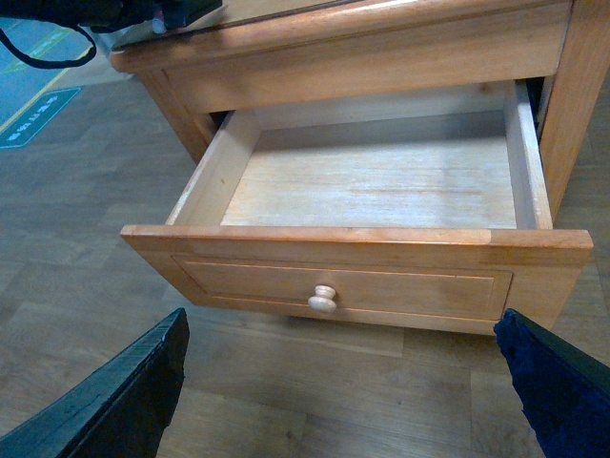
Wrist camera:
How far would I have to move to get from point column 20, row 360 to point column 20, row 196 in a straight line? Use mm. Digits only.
707
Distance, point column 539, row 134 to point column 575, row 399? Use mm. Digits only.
367
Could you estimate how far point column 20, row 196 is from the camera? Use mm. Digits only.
1304
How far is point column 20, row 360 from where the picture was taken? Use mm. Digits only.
850
